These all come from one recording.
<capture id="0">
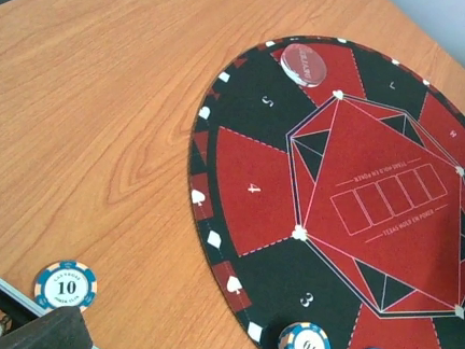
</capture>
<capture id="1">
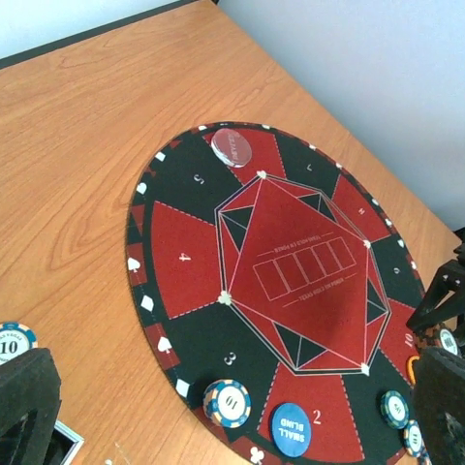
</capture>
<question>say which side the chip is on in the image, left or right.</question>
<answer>left</answer>
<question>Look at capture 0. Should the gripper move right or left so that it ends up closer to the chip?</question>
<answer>left</answer>
